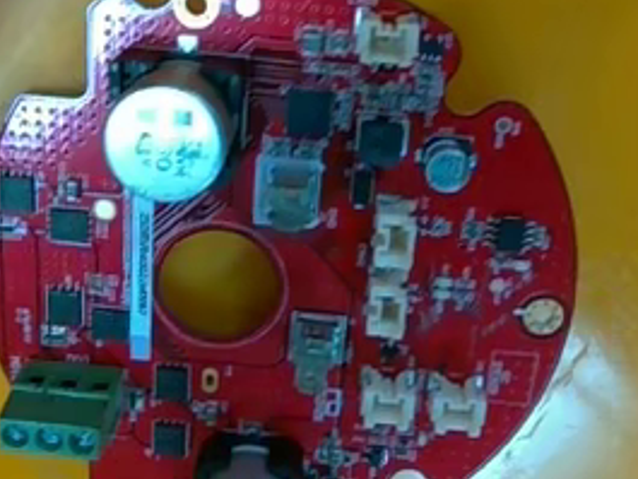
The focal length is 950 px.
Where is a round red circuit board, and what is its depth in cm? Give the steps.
Position in the image: (461, 256)
Edge pixels: (13, 108), (528, 419)
Span in the image = √((528 − 13)² + (419 − 108)²) = 602 px
Physical span ≈ 9.2 cm
Distance from the camera = focal length × physical span ÷ span in the image = 950 × 9.2 ÷ 602 = 14.5 cm
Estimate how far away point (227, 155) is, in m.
0.133
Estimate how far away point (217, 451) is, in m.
0.150
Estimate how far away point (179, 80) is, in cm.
12.0
